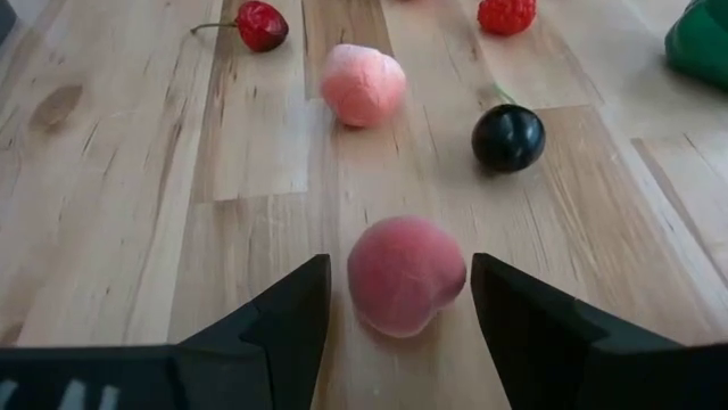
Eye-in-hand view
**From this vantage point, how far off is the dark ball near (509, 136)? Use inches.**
about 5.0 in

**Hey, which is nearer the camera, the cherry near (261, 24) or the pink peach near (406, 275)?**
the pink peach

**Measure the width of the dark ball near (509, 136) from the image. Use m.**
about 0.025 m

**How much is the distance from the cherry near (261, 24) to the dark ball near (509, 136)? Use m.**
about 0.123 m

